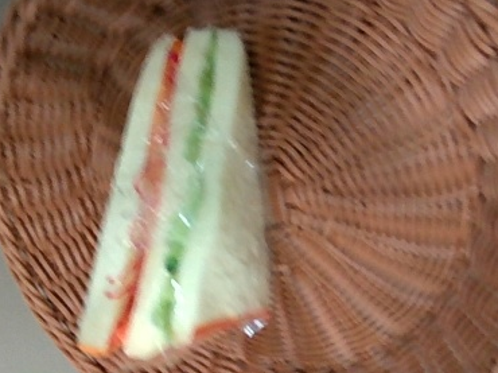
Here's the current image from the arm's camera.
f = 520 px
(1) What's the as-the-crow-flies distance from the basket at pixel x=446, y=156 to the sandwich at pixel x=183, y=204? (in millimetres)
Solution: approx. 128 mm
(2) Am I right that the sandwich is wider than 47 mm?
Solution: yep
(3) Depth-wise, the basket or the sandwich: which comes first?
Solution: the sandwich
